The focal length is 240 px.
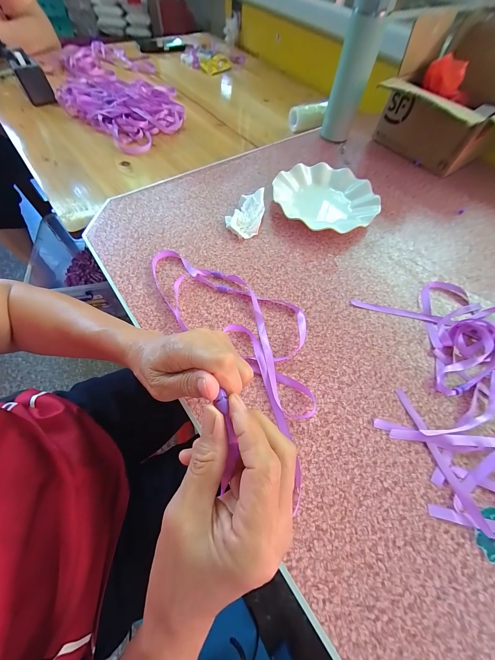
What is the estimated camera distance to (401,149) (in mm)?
519

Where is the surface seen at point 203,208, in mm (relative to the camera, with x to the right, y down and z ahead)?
(-79, -219, 425)

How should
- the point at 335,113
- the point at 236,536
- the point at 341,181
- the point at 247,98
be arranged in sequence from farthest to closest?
the point at 247,98, the point at 335,113, the point at 341,181, the point at 236,536

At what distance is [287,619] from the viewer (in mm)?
694

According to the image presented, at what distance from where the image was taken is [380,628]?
0.192 m

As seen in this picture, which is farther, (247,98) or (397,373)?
(247,98)

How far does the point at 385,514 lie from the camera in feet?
0.748

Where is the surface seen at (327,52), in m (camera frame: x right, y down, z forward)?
(0.260, -0.902, 0.765)

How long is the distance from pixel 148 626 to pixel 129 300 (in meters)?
0.303

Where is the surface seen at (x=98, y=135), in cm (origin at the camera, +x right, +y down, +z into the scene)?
(-35.7, -46.7, 56.5)

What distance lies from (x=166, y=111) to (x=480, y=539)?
94.4 centimetres

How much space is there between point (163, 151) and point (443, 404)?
0.739m

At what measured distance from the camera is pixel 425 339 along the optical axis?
31.9cm

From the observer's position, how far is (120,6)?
158.1cm

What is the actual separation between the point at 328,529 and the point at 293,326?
21.7 centimetres

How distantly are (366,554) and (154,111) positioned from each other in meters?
0.907

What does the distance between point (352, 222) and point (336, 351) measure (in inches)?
9.49

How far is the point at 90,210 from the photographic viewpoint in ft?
1.460

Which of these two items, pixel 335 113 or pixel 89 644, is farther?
pixel 335 113

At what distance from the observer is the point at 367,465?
24.7cm

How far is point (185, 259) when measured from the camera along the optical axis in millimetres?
367

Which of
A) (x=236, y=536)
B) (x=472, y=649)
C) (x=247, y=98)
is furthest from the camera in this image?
(x=247, y=98)

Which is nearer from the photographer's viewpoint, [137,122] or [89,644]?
[89,644]
